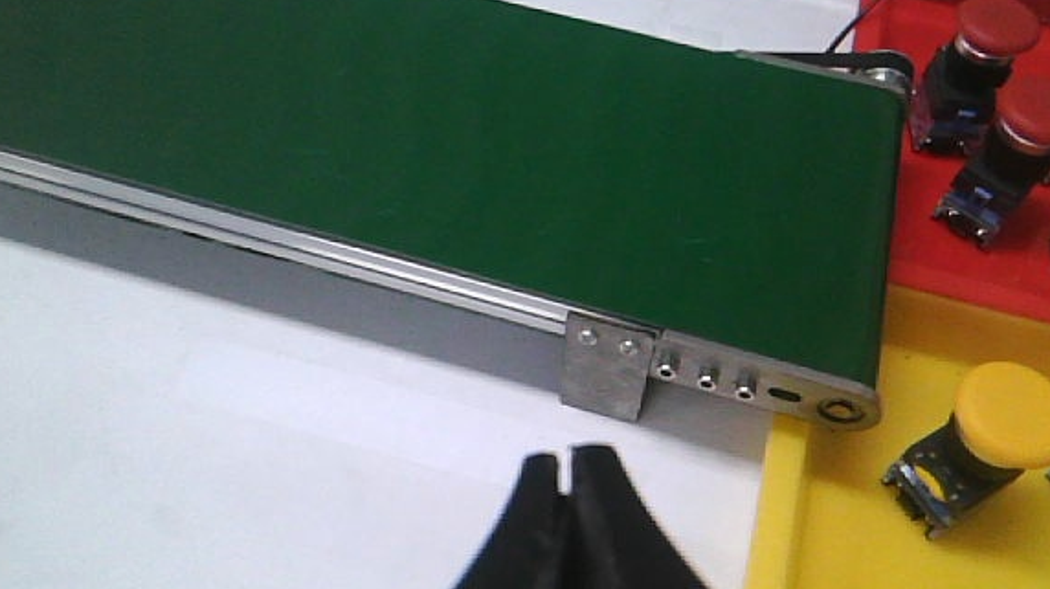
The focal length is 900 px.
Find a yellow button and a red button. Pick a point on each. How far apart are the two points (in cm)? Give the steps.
Yellow button: pixel (1014, 419), depth ≈ 29.7 cm
Red button: pixel (997, 24), depth ≈ 41.1 cm
Gap across the image ≈ 16.7 cm
Depth gap = 41.1 − 29.7 = 11.4 cm
Straight-line distance = √(gap across the image² + depth gap²) = √(16.7² + 11.4²) = 20.2 cm
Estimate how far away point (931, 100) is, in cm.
44.9
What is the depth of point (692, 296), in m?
0.33
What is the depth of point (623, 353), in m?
0.33
